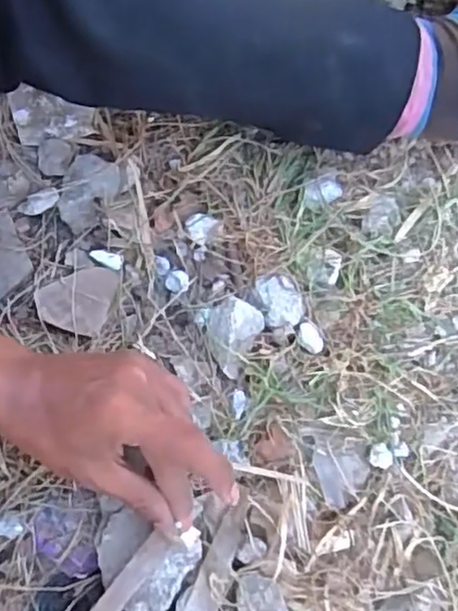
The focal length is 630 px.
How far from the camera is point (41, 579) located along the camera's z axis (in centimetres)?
39.1

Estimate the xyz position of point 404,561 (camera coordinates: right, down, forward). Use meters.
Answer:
(0.107, 0.157, 0.411)

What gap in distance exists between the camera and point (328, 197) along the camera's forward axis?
1.536 feet

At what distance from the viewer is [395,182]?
0.471 metres

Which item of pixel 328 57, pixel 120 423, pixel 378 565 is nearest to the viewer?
pixel 120 423

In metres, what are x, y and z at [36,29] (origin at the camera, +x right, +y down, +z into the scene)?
(-0.104, -0.150, 0.330)

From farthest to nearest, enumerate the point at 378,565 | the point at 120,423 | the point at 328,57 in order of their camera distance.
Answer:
the point at 378,565
the point at 328,57
the point at 120,423

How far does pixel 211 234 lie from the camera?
455 millimetres

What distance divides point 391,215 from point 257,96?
142 millimetres

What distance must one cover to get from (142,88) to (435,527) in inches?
13.13

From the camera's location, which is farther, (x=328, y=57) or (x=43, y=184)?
(x=43, y=184)

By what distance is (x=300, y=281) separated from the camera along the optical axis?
0.442m

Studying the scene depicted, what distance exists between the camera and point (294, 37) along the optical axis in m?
0.363

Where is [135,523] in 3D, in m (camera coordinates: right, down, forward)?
(-0.057, 0.131, 0.386)

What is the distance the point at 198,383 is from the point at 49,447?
0.388 ft

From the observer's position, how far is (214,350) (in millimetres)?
433

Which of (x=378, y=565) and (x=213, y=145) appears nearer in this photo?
(x=378, y=565)

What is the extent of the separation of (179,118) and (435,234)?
8.08 inches

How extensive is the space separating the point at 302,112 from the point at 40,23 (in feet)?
0.556

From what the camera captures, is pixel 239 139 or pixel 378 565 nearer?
pixel 378 565

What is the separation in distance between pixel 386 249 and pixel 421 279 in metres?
0.032

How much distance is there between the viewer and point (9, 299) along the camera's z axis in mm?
438

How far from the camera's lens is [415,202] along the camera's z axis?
471 millimetres
